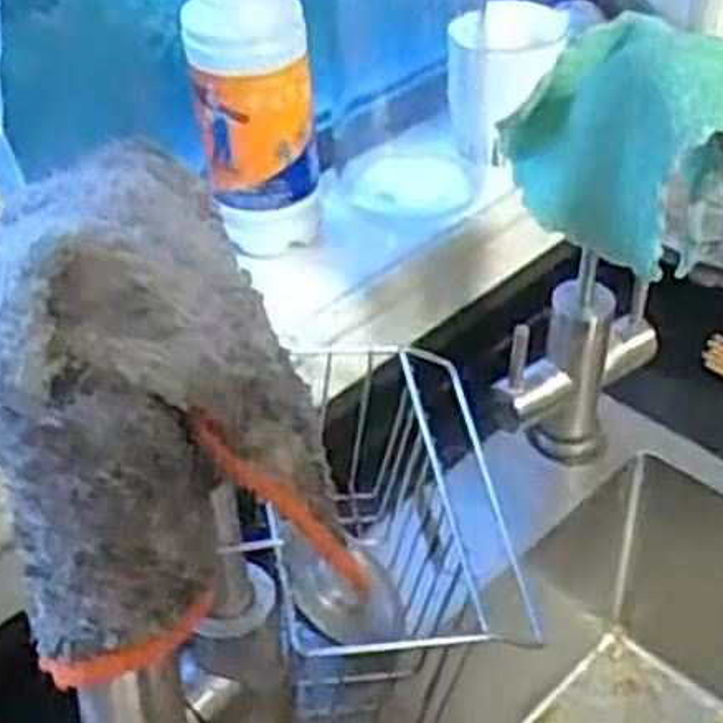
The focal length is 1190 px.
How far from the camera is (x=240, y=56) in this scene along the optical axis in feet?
2.194

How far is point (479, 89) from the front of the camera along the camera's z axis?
792 millimetres

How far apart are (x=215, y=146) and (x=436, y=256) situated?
5.74 inches

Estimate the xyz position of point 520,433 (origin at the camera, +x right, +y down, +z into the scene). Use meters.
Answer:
(0.098, 0.044, 0.719)

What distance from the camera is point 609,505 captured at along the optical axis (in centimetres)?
75.8

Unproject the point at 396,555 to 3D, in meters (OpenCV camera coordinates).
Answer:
(0.021, 0.111, 0.671)

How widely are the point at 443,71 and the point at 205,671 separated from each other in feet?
1.419

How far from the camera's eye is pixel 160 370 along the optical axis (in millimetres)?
268

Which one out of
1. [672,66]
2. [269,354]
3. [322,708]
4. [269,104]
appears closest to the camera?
[269,354]

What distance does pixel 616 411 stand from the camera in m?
0.744

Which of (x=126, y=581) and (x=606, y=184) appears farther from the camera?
(x=606, y=184)

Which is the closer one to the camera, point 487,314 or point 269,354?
point 269,354

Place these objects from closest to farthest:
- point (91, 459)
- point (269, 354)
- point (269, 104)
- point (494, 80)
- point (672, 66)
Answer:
point (91, 459) < point (269, 354) < point (672, 66) < point (269, 104) < point (494, 80)

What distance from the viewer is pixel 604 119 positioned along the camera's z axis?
1.653 feet

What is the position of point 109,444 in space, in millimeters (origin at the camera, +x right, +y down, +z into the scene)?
(-53, 18, 256)

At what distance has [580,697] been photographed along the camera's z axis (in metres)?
0.798

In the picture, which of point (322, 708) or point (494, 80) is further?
point (494, 80)

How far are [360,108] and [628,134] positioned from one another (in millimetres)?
316

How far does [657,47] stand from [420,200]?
346 millimetres

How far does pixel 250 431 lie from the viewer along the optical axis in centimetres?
29.0

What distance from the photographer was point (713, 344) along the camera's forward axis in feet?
2.551

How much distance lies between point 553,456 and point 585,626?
0.171 metres

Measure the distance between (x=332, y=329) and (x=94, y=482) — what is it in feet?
1.492
